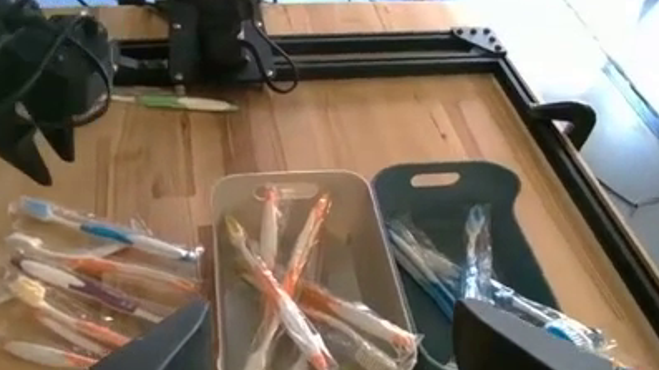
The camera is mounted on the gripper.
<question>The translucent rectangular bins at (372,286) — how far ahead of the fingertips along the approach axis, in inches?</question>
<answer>Something like 12.1 in.</answer>
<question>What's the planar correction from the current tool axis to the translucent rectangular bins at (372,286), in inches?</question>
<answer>Go 2.2 in to the right and 5.8 in down.</answer>
